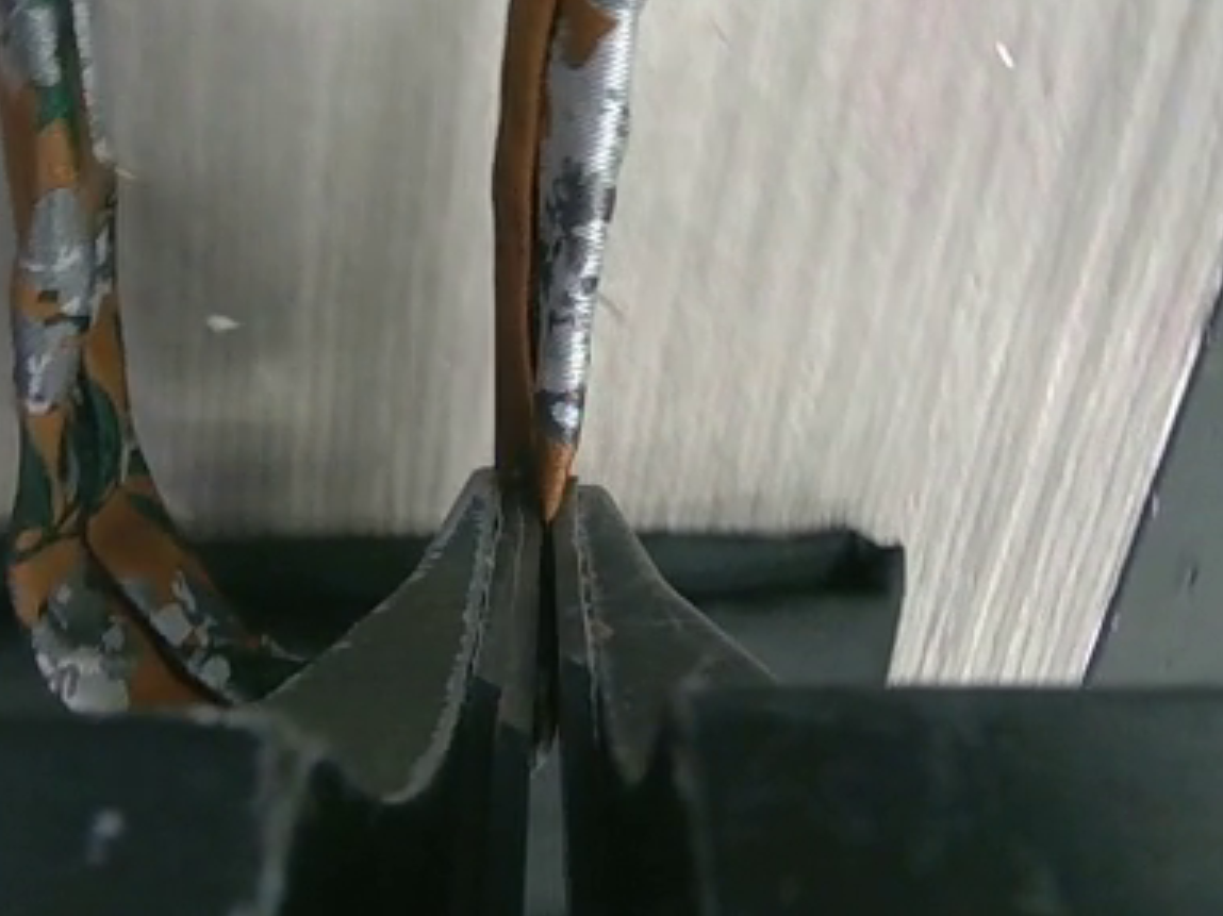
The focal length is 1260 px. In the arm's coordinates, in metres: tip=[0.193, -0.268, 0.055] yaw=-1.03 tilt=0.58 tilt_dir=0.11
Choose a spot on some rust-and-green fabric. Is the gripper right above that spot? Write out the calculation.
Rust-and-green fabric: at (122, 611)
Where the gripper would land: (466, 373)
Gap right in the picture ≈ -0.050 m
Gap up in the picture ≈ -0.015 m
Picture right, in the arm's axes = (cos(yaw), sin(yaw)) = (cos(-1.03), sin(-1.03)) = (0.515, -0.857)
Picture up, in the arm's axes = (-sin(yaw), cos(yaw)) = (0.857, 0.515)
Move = gap right × picture right + gap up × picture up = -0.050 × (0.515, -0.857) + (-0.015) × (0.857, 0.515) = (-0.039, 0.035) m
New position = tip + move = (0.193, -0.268) + (-0.039, 0.035) = (0.154, -0.233) m
Length of the move = √((-0.039)² + 0.035²) = 0.052 m
Lined up (within 0.02 m)? 0.052 ≥ 0.02, so no
